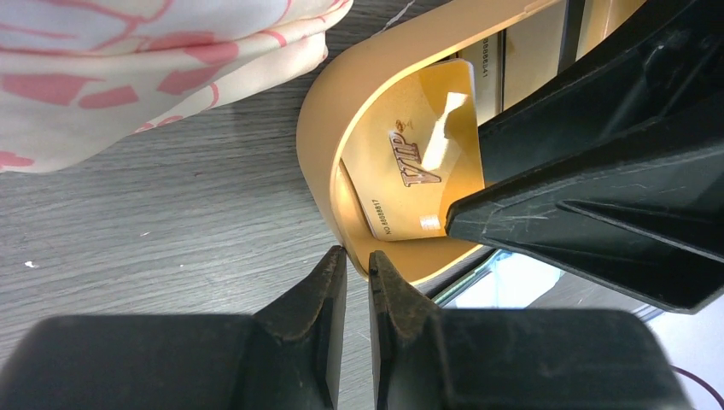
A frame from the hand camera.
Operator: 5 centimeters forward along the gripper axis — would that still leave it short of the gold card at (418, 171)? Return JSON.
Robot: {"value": false}
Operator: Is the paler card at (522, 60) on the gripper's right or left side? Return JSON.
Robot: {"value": "right"}
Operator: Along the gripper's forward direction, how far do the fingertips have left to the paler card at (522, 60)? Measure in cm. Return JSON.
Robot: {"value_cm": 8.1}
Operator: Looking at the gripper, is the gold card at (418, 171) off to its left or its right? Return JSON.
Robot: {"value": "right"}
